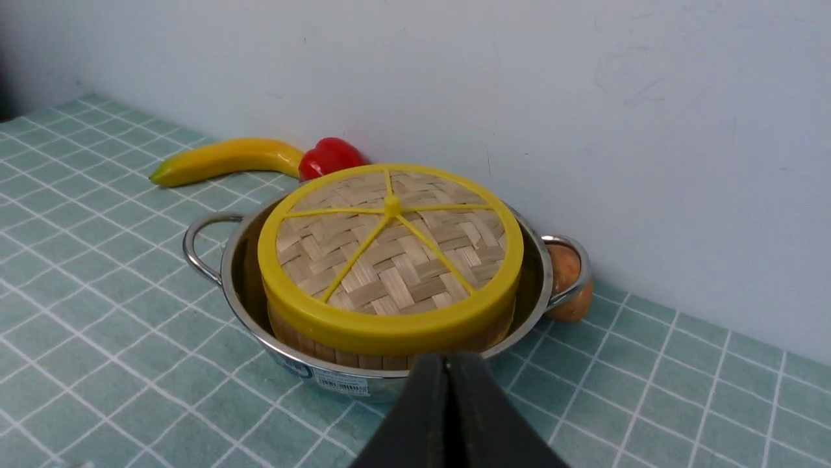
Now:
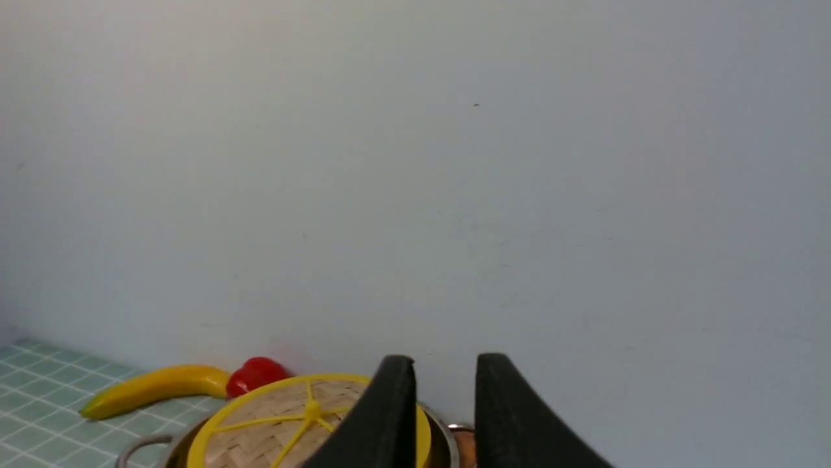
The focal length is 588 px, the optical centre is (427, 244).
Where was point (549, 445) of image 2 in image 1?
on the gripper
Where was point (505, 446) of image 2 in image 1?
on the gripper
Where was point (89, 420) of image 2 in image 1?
[160, 187]
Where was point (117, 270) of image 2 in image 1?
[177, 22]
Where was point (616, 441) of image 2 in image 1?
[737, 273]
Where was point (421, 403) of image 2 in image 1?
[511, 208]
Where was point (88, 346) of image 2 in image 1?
[155, 107]
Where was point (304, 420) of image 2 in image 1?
[383, 215]
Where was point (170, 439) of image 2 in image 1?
[240, 218]
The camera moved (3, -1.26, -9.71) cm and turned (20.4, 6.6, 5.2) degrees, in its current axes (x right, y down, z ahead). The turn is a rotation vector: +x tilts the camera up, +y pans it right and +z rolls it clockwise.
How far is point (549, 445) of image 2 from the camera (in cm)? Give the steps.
Same point in image 1: it moves with the camera, so can't triangulate
Estimated depth ≈ 8.1 cm
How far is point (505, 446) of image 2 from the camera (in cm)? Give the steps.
Same point in image 1: it moves with the camera, so can't triangulate
Estimated depth ≈ 8.5 cm
